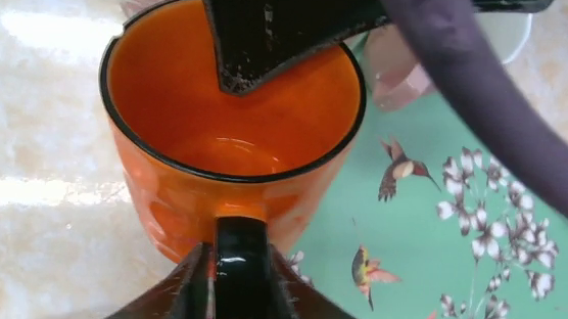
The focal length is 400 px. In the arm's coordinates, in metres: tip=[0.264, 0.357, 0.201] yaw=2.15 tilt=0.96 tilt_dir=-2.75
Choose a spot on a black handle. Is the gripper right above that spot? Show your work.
Black handle: pixel (241, 269)
Spot straight below the gripper: (235, 255)
Offset right in the picture: about -0.005 m
Offset up in the picture: about -0.003 m
Picture right, in the arm's axes = (cos(yaw), sin(yaw)) = (cos(2.15), sin(2.15)) = (-0.547, 0.837)
Picture up, in the arm's axes = (-sin(yaw), cos(yaw)) = (-0.837, -0.547)
Move = offset right * picture right + offset up * picture up = -0.005 * (-0.547, 0.837) + (-0.003) * (-0.837, -0.547) = (0.005, -0.003) m
New position = tip + move = (0.264, 0.357) + (0.005, -0.003) = (0.269, 0.354) m
Length of the move = sqrt(0.005^2 + (-0.003)^2) = 0.006 m
Lined up (within 0.02 m)? 0.006 < 0.02, so yes
